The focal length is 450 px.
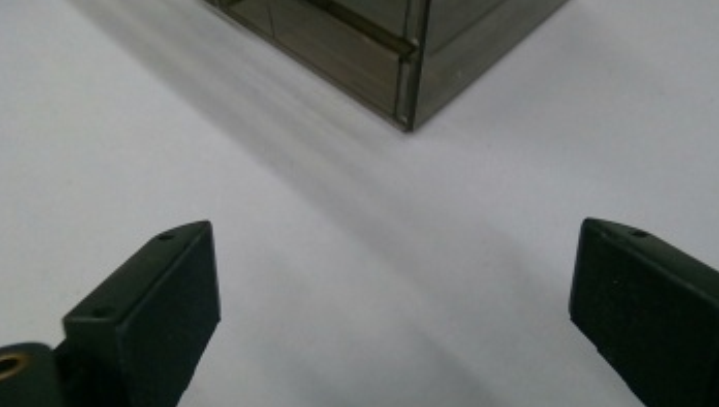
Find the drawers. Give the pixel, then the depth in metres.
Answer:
(331,40), 0.173 metres

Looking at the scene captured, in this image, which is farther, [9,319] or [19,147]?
[19,147]

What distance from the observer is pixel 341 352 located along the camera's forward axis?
0.131 meters

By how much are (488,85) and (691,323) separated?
143 millimetres

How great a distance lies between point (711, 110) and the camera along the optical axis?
184 millimetres

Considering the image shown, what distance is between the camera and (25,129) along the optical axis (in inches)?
7.10

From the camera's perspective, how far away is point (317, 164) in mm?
169

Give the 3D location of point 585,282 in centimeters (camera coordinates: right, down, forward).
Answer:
(4.6, 1.6, 9.1)

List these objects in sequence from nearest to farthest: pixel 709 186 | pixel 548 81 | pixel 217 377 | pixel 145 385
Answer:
pixel 145 385, pixel 217 377, pixel 709 186, pixel 548 81

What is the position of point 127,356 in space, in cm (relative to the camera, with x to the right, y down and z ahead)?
(-3.1, 2.1, 5.9)

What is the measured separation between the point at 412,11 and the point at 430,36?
10 mm

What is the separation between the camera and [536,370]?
5.02 inches

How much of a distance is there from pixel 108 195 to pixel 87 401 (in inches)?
4.72

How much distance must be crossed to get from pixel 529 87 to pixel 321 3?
0.094 meters

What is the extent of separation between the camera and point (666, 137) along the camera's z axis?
0.577ft

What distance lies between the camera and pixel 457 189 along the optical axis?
16.3cm

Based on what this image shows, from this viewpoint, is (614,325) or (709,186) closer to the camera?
(614,325)

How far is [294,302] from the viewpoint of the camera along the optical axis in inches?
5.48
